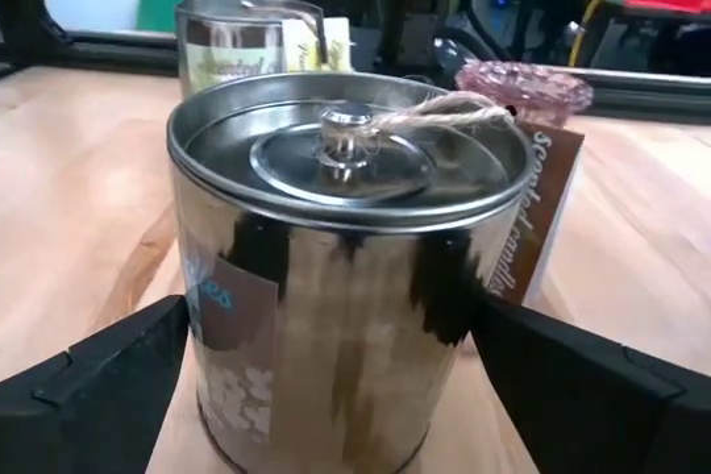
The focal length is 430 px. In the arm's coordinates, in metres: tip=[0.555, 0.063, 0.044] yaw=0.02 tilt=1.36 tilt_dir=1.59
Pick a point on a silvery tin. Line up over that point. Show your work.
Silvery tin: pixel (349, 265)
Where the gripper would land: (340, 311)
Offset right in the image ≈ -0.004 m
Offset up in the image ≈ -0.026 m, after correcting for the viewing angle (in raw pixels, the point is above the landing spot)
Image right, in the arm's axes = (cos(yaw), sin(yaw)) = (cos(0.02), sin(0.02)) = (1.000, 0.020)
Image up, in the arm's axes = (-sin(yaw), cos(yaw)) = (-0.020, 1.000)
Move = offset right * image right + offset up * image up = -0.004 * (1.000, 0.020) + (-0.026) * (-0.020, 1.000) = (-0.003, -0.026) m
New position = tip + move = (0.555, 0.063) + (-0.003, -0.026) = (0.552, 0.037) m
Length of the move = sqrt((-0.003)^2 + (-0.026)^2) = 0.026 m
Lined up already (within 0.02 m)? 0.026 >= 0.02, so no
